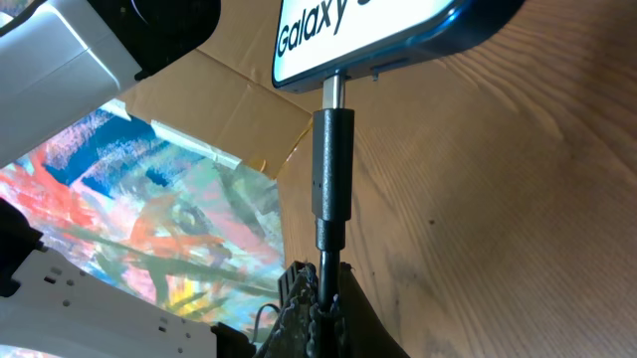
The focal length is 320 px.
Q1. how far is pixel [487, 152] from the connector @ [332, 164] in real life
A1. 324 millimeters or so.

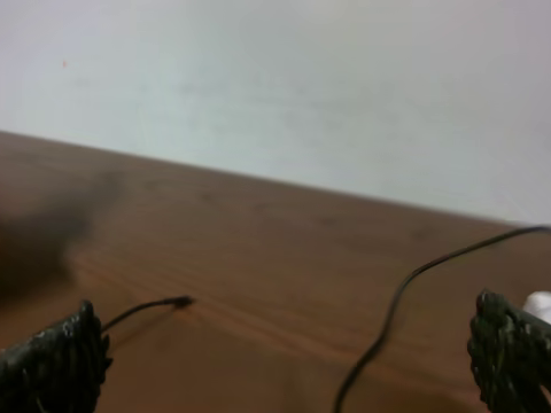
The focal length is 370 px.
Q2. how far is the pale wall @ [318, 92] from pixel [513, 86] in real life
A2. 265 millimeters or so.

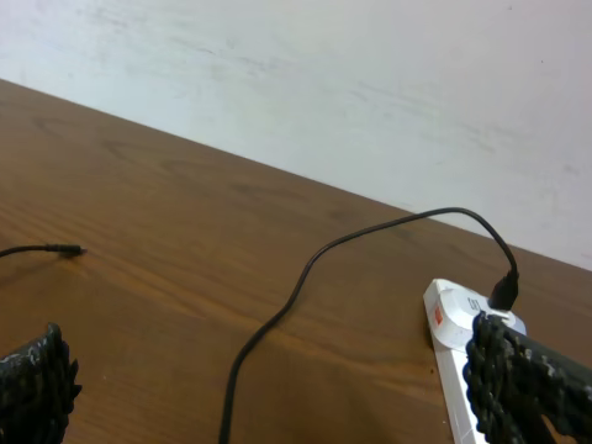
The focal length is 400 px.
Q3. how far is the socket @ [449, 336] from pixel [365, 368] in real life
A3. 78 millimeters or so.

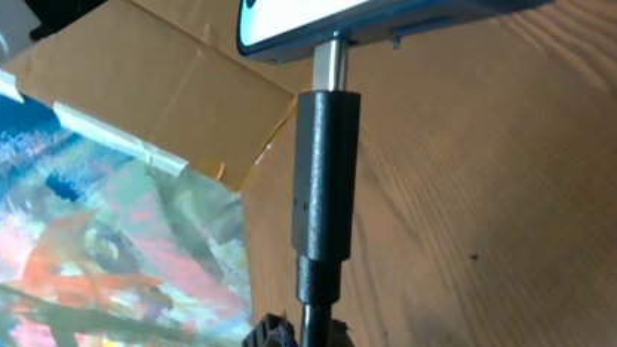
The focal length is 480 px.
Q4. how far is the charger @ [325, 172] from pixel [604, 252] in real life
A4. 281 millimeters or so.

